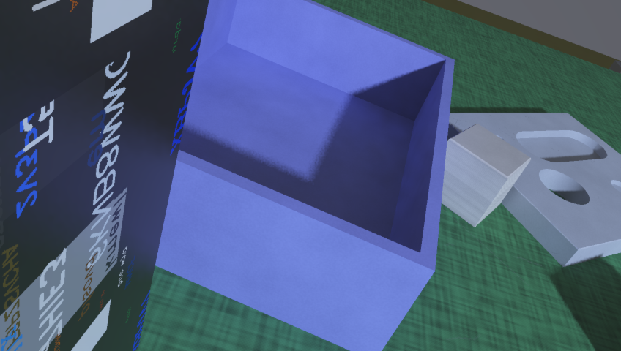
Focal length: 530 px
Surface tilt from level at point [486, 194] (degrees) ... 90 deg
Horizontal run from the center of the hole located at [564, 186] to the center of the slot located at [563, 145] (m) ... 0.065 m
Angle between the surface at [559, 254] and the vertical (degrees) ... 0 deg
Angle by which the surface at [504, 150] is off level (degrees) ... 0 deg
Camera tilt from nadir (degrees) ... 55 deg
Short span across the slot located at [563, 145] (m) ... 0.037 m
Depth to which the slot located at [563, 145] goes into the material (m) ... 0.007 m
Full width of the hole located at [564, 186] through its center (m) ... 0.036 m
